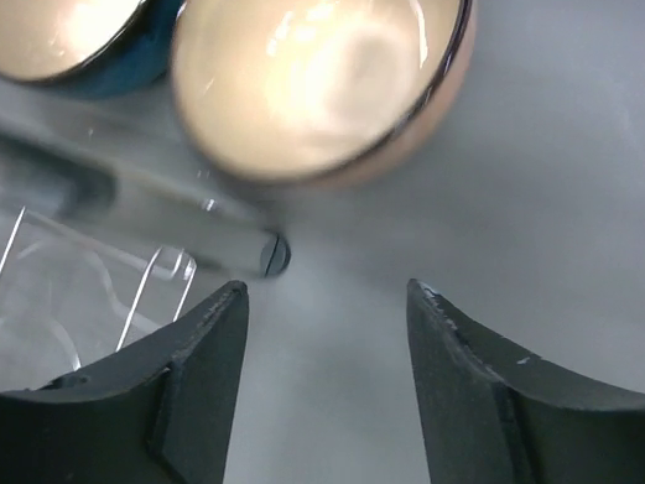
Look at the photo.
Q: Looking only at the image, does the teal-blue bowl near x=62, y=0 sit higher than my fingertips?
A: Yes.
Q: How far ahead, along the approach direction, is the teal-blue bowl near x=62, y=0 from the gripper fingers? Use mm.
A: The fingertips would come level with the teal-blue bowl near x=62, y=0 after a forward move of 175 millimeters.
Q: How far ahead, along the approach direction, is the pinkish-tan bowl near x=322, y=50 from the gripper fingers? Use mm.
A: The fingertips would come level with the pinkish-tan bowl near x=322, y=50 after a forward move of 138 millimeters.
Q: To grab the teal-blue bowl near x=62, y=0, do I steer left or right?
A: Relative to my fingers, the teal-blue bowl near x=62, y=0 is on my left.
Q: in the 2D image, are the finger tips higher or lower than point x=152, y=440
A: In the 2D image, the finger tips appear higher than point x=152, y=440.
